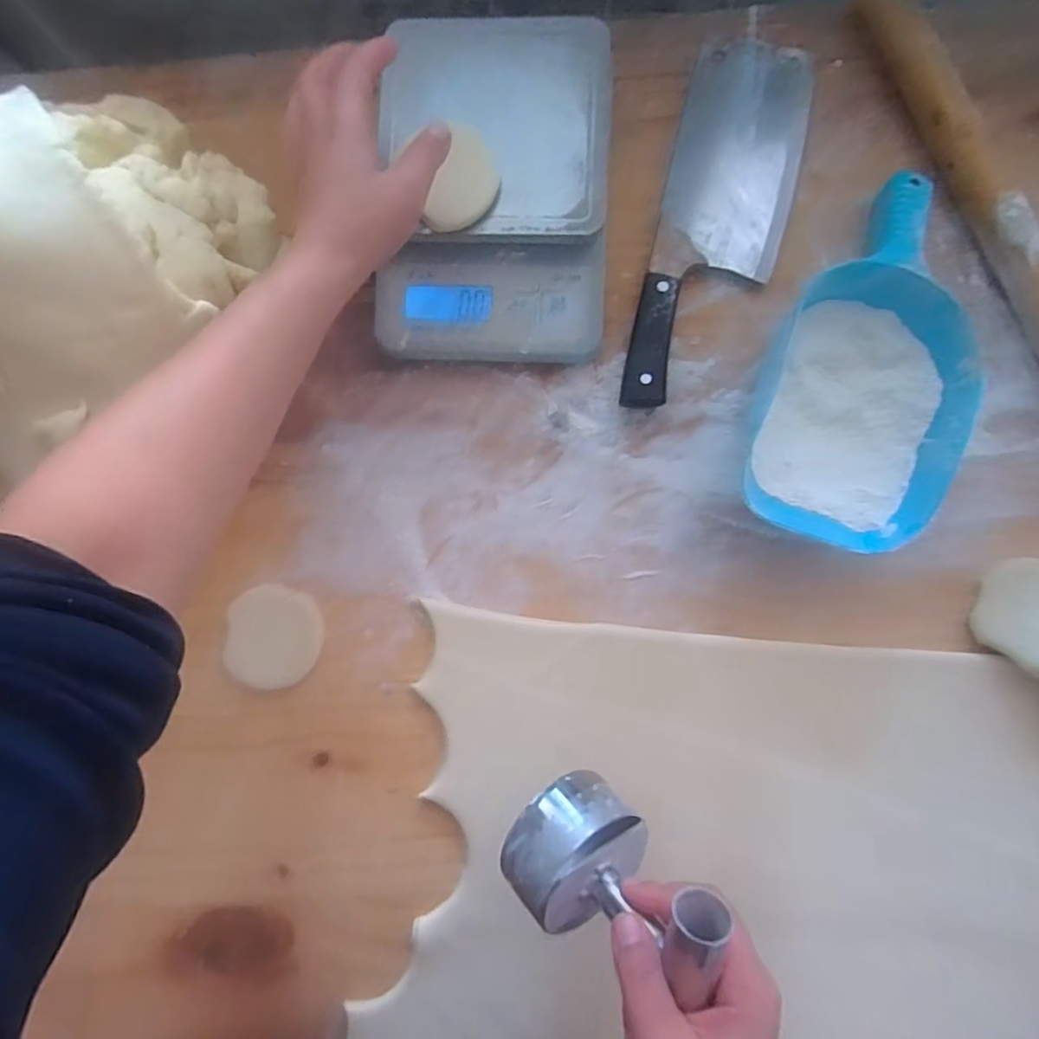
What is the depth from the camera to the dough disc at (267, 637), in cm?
43.6
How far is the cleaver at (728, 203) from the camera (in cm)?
44.5
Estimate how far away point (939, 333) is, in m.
0.373
